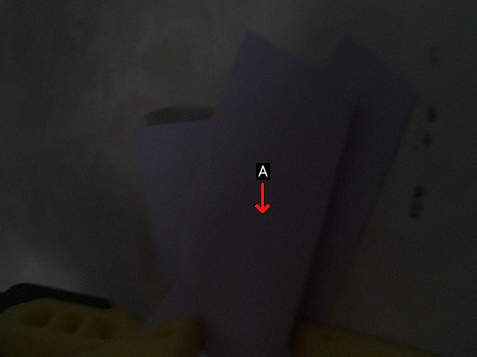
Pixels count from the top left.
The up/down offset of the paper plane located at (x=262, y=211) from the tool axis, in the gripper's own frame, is 1.5 inches up.
